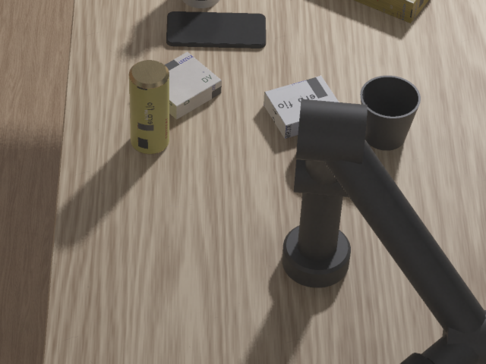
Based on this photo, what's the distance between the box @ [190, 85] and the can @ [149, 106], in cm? Roughly 14 centimeters.
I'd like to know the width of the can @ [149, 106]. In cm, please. Roughly 5 centimeters.
